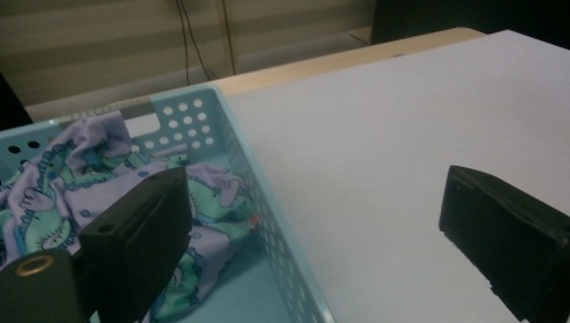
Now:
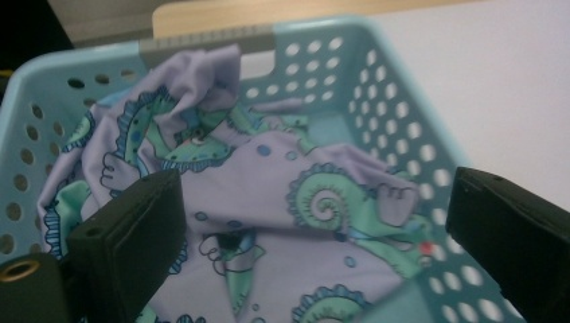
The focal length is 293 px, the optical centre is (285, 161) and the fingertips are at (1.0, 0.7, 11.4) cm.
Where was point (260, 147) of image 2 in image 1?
[141, 172]
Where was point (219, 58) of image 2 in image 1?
[106, 118]
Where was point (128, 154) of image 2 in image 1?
[45, 187]
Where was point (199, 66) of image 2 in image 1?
[91, 123]
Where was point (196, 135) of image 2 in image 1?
[97, 170]
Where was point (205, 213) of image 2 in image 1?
[88, 211]
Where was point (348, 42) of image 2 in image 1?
[206, 101]
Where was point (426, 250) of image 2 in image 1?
[254, 221]
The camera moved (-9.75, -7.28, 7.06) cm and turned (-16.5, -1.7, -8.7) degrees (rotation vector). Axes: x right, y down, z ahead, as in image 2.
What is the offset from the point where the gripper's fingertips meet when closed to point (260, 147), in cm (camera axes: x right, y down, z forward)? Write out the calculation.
Same point in image 1: (141, 172)
Lens distortion: small
Corrected for the turn = (141, 172) rotated by (16.5, 1.7, 8.7) degrees = (152, 64)
Disparity in x = 152 - 260 = -108 px
Pixels from centre = 152 - 285 = -133 px
Depth = (focal length * move right - pixels from centre * move ahead) / disparity = (293 * (-9.75) - (-133) * 7.06) / (-108) = (-2856.75 - (-938.98)) / (-108) = -1917.77 / (-108) = 17.8 cm
Right of the camera = (x - centre x) * depth / focal length = (260 - 285) * 17.8 / 293 = -1.5 cm
Down from the camera = (y - centre y) * depth / focal length = (147 - 161) * 17.8 / 293 = -0.9 cm
Offset = (right, down, depth) - fingertips = (-1.5, -0.9, 17.8) - (1.0, 0.7, 11.4) = (-2.5, -1.6, 6.4) cm
Would closing now pinch that exact spot? no
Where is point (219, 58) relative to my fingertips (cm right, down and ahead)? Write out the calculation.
Same point in image 1: (106, 118)
Lens distortion: small
Corrected for the turn = (106, 118) rotated by (16.5, 1.7, 8.7) degrees = (116, -2)
Disparity in x = 116 - 219 = -103 px
Pixels from centre = 116 - 285 = -169 px
Depth = (focal length * move right - pixels from centre * move ahead) / disparity = (293 * (-9.75) - (-169) * 7.06) / (-103) = (-2856.75 - (-1193.14)) / (-103) = -1663.61 / (-103) = 16.2 cm
Right of the camera = (x - centre x) * depth / focal length = (219 - 285) * 16.2 / 293 = -3.6 cm
Down from the camera = (y - centre y) * depth / focal length = (58 - 161) * 16.2 / 293 = -5.7 cm
Offset = (right, down, depth) - fingertips = (-3.6, -5.7, 16.2) - (1.0, 0.7, 11.4) = (-4.6, -6.4, 4.8) cm
Would closing now pinch that exact spot? no
